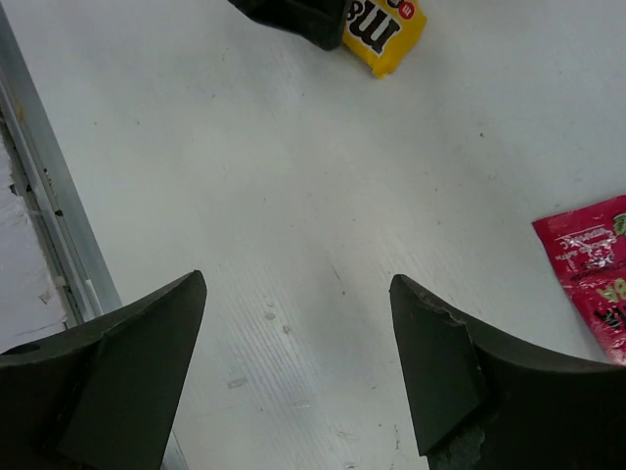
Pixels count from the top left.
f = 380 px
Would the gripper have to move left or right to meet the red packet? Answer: right
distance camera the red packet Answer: 246 mm
